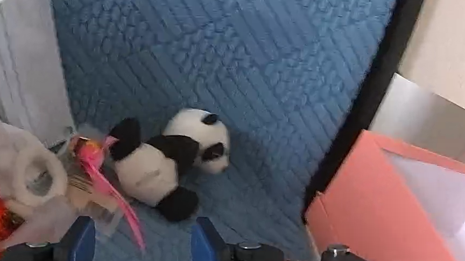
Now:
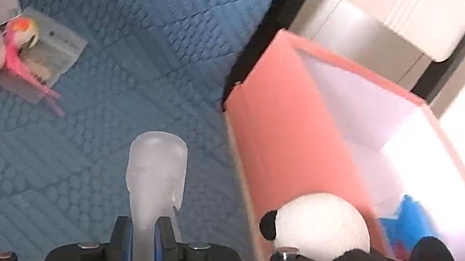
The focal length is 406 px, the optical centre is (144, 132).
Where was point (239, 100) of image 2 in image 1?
[321, 210]
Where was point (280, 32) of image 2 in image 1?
[363, 133]
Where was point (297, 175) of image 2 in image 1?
out of view
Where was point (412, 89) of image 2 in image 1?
out of view
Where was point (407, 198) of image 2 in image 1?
out of view
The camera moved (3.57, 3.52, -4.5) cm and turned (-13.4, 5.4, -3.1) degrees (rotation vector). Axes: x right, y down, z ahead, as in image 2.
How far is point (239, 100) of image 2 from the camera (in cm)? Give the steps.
In image 1: (321, 210)
Lens distortion: too large to triangulate
Depth by eye ≈ 44.9 cm
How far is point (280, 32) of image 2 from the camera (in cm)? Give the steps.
In image 1: (363, 133)
Lens distortion: too large to triangulate
Depth by eye ≈ 40.4 cm
